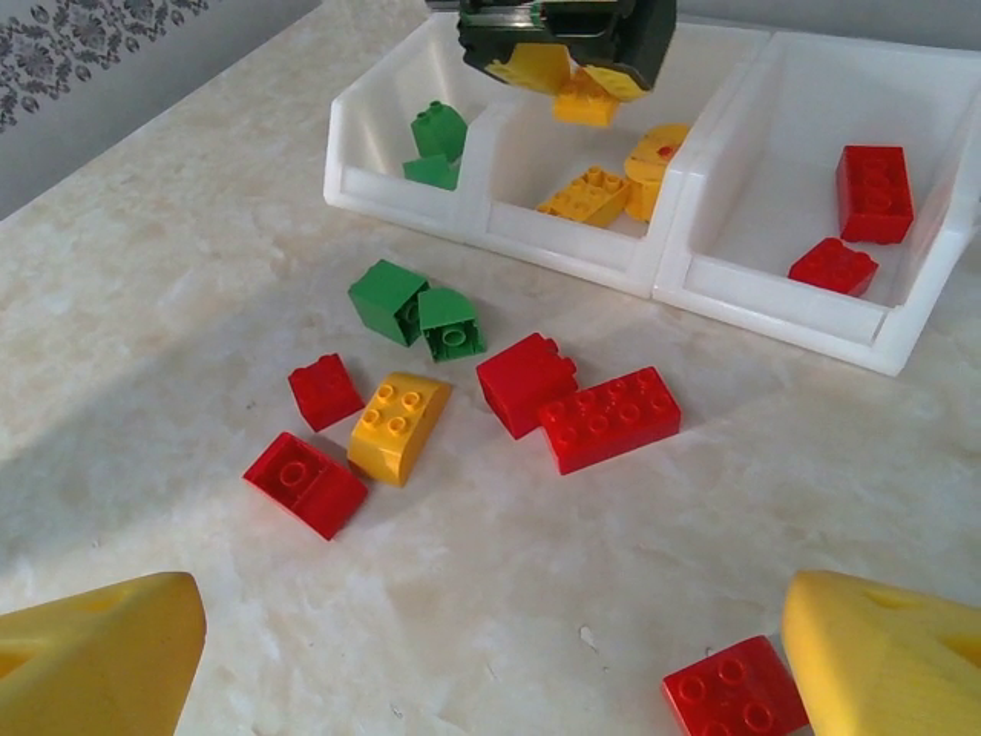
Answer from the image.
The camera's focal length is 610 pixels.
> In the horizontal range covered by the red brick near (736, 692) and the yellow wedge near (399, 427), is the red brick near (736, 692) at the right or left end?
Right
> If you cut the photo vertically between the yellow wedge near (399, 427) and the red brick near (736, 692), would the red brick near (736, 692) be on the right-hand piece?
Yes
